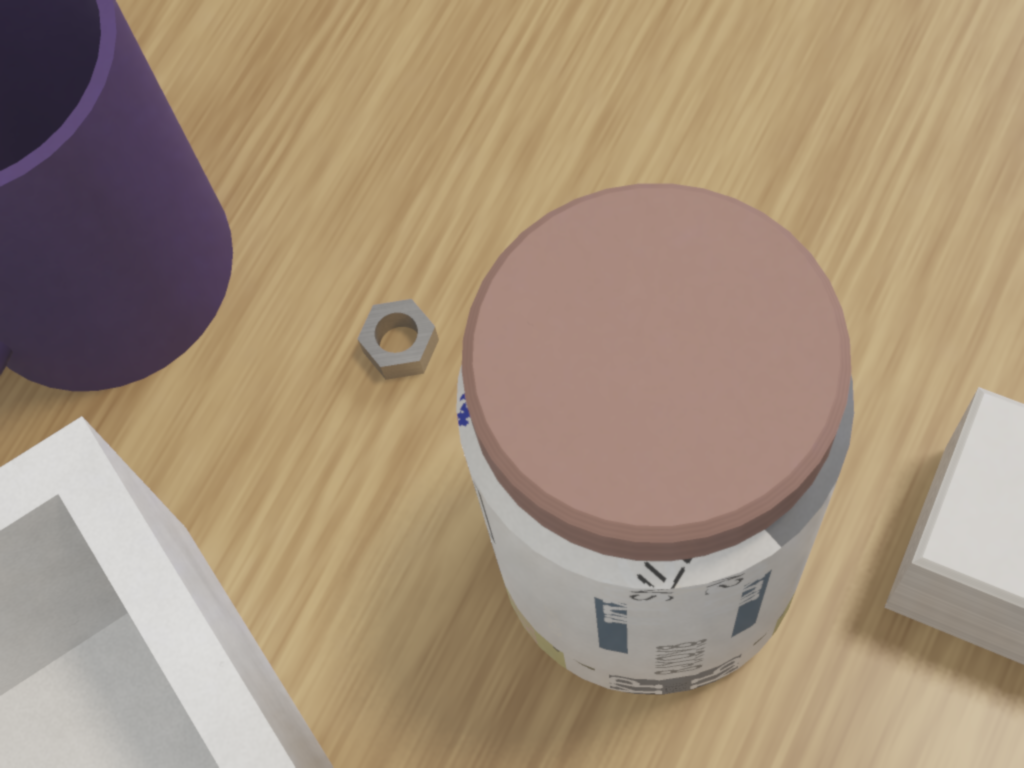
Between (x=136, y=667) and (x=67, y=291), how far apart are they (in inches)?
3.36

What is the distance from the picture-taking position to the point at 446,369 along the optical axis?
15.01 inches

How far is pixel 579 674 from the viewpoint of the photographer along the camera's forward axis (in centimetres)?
34.4

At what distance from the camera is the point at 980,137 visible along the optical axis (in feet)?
1.291

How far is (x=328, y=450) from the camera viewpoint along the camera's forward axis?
1.233 ft

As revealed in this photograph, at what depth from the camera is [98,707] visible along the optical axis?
1.163 ft

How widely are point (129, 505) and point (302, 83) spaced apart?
0.511 ft

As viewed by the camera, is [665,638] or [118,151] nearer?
[665,638]

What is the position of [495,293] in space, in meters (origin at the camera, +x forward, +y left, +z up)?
(0.257, 0.003, 0.014)

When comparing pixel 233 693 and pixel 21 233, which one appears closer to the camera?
pixel 233 693

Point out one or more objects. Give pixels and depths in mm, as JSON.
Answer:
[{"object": "jar", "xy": [654, 429], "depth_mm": 247}]

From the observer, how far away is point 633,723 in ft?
1.141

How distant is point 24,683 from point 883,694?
0.189 meters

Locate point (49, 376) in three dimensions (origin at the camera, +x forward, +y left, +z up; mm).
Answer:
(379, 109, 2)

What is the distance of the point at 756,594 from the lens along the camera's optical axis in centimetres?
28.2

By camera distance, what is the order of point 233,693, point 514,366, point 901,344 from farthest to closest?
point 901,344
point 233,693
point 514,366

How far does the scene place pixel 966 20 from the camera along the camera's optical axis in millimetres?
406

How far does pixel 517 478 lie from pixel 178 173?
14.0 centimetres
